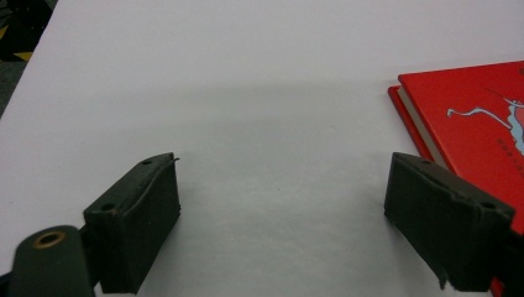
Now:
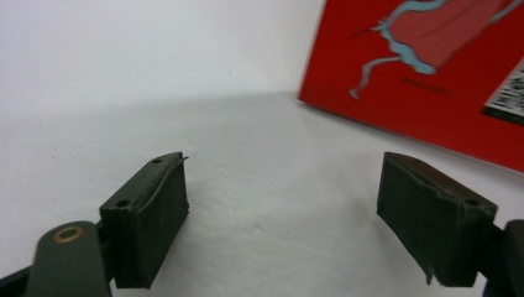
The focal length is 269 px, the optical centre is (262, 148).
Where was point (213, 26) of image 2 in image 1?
[397, 46]
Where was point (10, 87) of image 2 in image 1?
[217, 108]
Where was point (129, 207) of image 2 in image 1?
on the gripper
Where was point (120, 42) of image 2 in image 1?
[307, 62]
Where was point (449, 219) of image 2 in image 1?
on the gripper
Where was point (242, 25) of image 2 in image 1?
[428, 45]
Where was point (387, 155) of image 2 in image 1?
on the gripper
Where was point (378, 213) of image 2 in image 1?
on the gripper
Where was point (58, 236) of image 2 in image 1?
on the gripper
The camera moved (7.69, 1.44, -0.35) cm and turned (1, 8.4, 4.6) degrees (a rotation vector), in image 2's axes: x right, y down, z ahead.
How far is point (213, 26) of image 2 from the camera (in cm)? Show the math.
Match in image 1: (397, 46)
Lens distortion: small
Corrected for the turn = (397, 46) rotated by (-1, -8.4, -4.6) degrees = (342, 49)
Disparity in x = 342 - 213 = 129 px
Pixels from centre = 342 - 262 = 80 px
Depth = (focal length * move right - pixels from centre * move ahead) / disparity = (269 * 7.69 - 80 * (-0.35)) / 129 = (2068.61 - (-28)) / 129 = 2096.61 / 129 = 16.3 cm
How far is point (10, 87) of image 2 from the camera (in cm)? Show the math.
Match in image 1: (217, 108)
Lens distortion: small
Corrected for the turn = (217, 108) rotated by (-1, -8.4, -4.6) degrees = (172, 117)
Disparity in x = 172 - 10 = 162 px
Pixels from centre = 172 - 262 = -90 px
Depth = (focal length * move right - pixels from centre * move ahead) / disparity = (269 * 7.69 - (-90) * (-0.35)) / 162 = (2068.61 - 31.5) / 162 = 2037.11 / 162 = 12.6 cm
